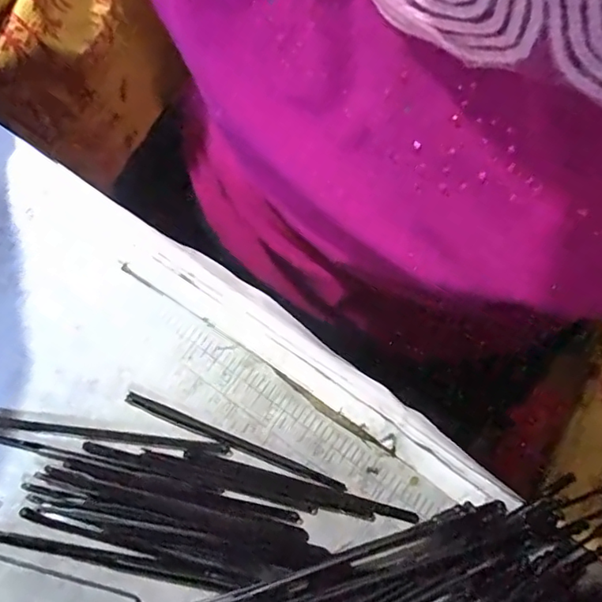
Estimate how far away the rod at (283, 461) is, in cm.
24.0
